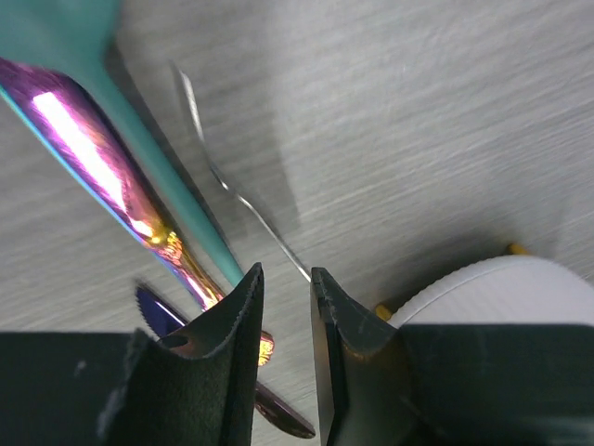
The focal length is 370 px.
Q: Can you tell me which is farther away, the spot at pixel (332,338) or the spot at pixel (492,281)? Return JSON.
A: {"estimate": "spot at pixel (492,281)"}
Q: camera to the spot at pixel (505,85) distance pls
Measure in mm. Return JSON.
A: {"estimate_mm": 152}
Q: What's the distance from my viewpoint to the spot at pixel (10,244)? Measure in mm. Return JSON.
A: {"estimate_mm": 134}
